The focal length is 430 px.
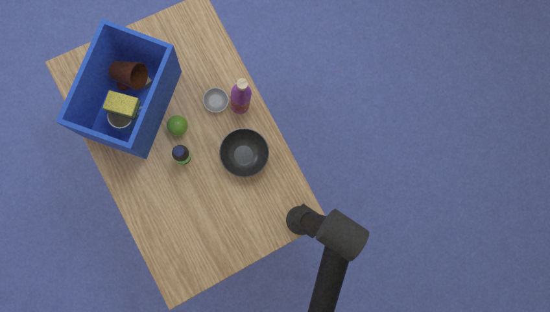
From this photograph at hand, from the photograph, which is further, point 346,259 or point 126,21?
point 126,21

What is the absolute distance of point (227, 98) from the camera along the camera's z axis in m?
1.36

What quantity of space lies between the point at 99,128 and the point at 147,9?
92.2cm

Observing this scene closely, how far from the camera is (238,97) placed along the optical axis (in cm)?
121.4

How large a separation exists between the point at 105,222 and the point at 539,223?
6.654 ft

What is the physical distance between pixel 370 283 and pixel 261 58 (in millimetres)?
1156

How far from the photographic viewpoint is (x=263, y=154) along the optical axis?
133.9 cm

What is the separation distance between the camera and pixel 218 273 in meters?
1.30

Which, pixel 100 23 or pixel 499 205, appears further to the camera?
pixel 499 205

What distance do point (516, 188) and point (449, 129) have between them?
0.43 m

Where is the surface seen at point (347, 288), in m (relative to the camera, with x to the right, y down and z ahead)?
(0.329, 0.599, 1.942)

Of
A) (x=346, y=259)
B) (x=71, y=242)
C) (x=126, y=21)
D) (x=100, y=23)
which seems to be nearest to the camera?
(x=346, y=259)

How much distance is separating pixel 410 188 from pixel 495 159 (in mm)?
465

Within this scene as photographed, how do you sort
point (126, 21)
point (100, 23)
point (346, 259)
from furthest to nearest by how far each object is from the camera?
point (126, 21) → point (100, 23) → point (346, 259)

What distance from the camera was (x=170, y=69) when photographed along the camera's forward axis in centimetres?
121.7

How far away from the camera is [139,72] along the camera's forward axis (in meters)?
1.29

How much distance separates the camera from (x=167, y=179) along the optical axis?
1.32m

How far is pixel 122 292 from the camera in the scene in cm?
183.5

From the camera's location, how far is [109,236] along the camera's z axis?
186.0 cm

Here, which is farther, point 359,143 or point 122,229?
point 359,143

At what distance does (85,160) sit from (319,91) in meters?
1.11

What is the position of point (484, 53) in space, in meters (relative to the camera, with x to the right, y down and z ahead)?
(1.061, -0.517, 2.176)

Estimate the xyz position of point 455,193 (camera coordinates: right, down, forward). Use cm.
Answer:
(86.4, 17.8, 205.9)
